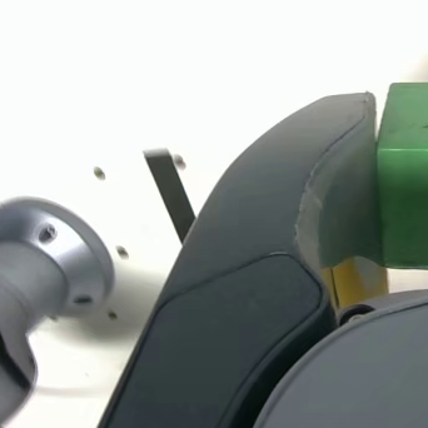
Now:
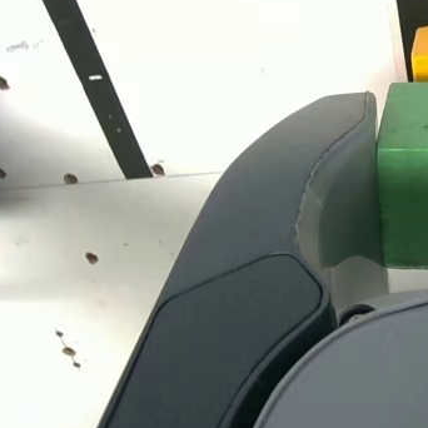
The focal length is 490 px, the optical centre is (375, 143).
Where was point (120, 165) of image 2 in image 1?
hidden
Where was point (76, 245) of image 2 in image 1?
hidden
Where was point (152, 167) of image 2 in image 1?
hidden
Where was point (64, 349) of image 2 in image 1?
out of view
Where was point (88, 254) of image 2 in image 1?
hidden
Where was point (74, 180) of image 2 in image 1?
hidden
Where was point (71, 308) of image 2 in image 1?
hidden
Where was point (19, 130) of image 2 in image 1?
[132, 283]
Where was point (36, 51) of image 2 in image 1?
[153, 231]
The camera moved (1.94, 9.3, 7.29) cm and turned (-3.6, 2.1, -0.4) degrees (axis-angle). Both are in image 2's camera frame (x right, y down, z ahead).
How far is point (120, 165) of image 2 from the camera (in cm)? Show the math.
In image 1: hidden, so can't triangulate
Depth by eye ≈ 30.7 cm
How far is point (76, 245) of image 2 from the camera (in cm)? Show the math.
In image 1: hidden, so can't triangulate
Depth by eye ≈ 34.4 cm
